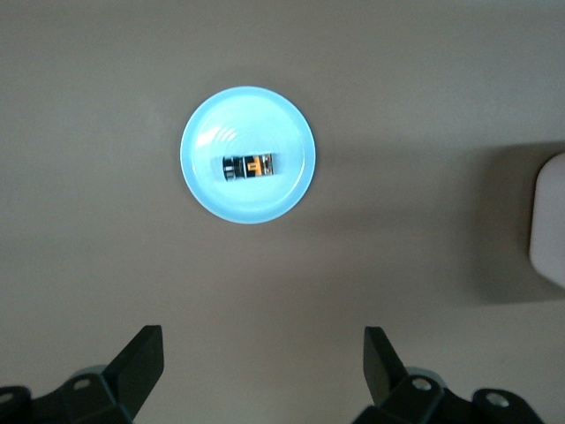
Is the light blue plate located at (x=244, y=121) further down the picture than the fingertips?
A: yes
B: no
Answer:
B
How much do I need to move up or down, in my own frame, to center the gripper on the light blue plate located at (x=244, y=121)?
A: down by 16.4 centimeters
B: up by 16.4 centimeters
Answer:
B
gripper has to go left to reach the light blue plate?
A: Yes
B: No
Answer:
A
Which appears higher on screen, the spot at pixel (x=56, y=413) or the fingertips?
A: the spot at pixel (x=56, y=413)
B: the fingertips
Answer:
B
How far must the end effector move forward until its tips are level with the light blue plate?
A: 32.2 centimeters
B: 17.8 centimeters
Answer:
A
